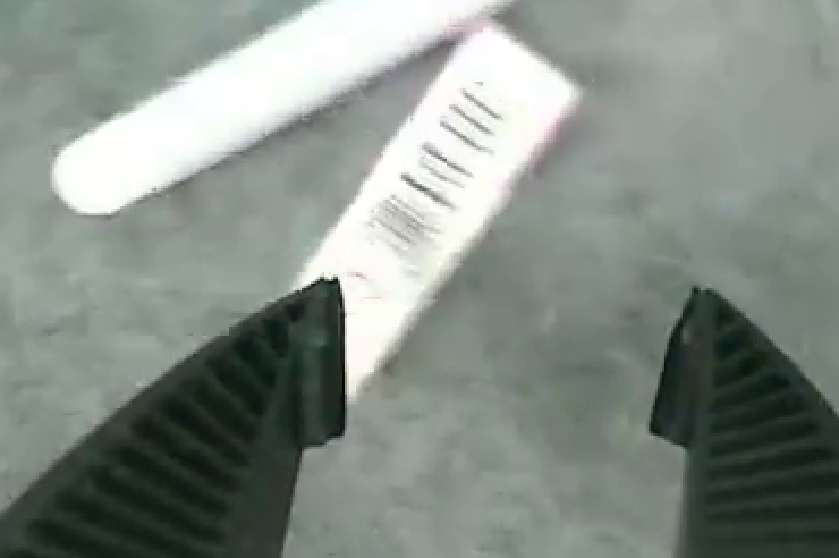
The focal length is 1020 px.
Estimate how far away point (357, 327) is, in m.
0.14
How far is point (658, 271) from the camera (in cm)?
15.9
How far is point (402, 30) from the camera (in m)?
0.14
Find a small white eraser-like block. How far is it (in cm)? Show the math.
Location: (497, 103)
Edge pixels: (370, 172), (470, 243)
Apparent span = sqrt((470 - 370)**2 + (243 - 172)**2) = 123 px
Real span ~ 1.7 cm
Distance = focal length * real span / apparent span = 1020 * 1.7 / 123 = 14.1 cm
